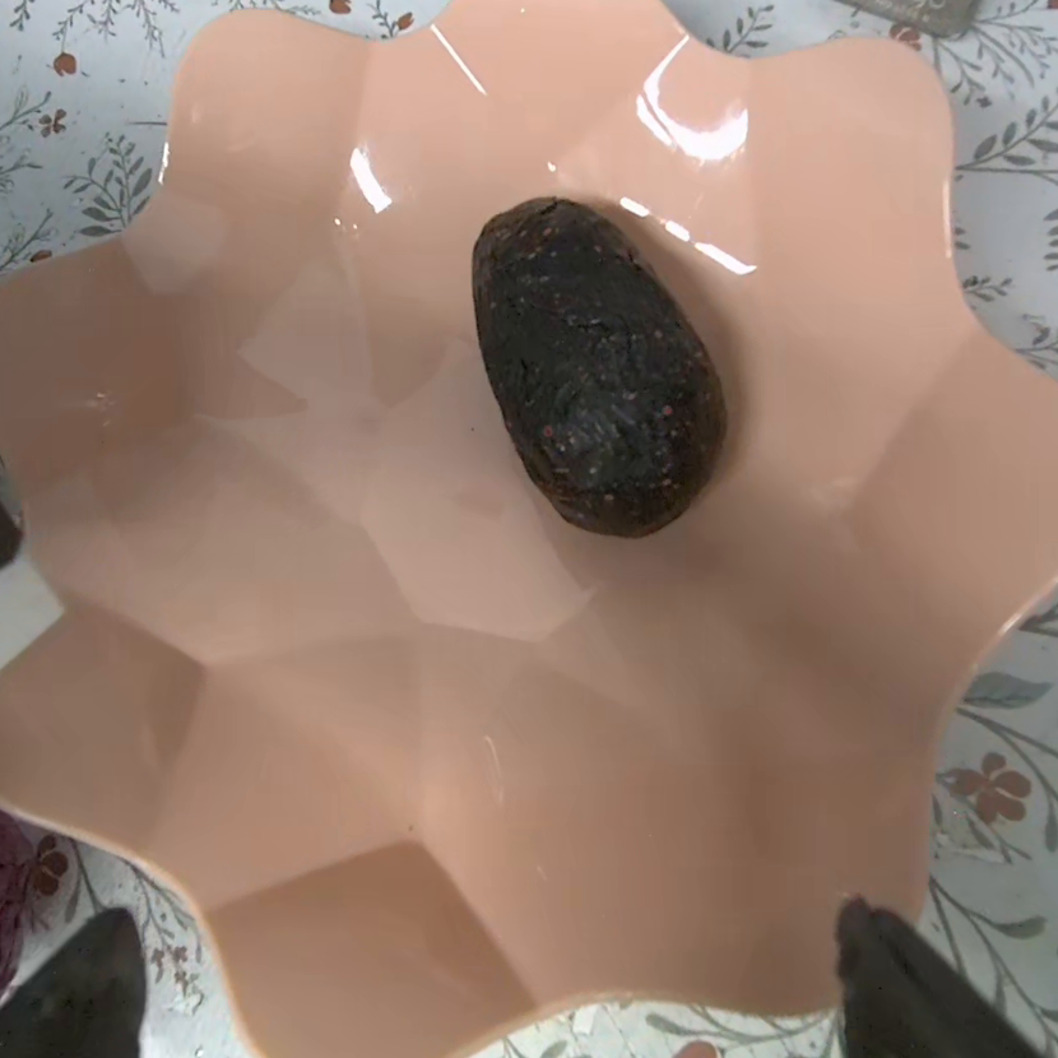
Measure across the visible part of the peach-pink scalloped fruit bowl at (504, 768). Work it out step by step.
Actual span ≈ 23.8 cm
Opposite edges: (198, 914), (899, 49)
Span in the image = √((899 - 198)² + (914 - 49)²) = 1113 px
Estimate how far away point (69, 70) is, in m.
0.333
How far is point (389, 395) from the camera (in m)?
0.259
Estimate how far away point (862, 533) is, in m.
0.202
